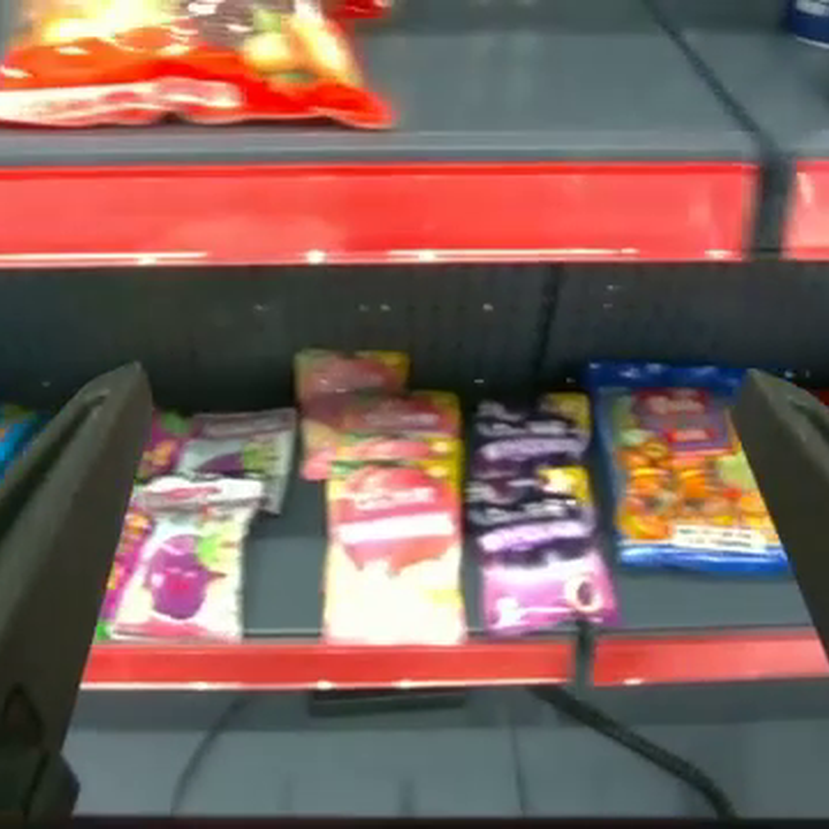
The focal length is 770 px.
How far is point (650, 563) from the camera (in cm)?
64.1
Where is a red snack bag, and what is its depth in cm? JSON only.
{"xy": [111, 61], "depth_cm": 32.0}
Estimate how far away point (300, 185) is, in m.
0.309
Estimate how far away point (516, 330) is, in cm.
75.4
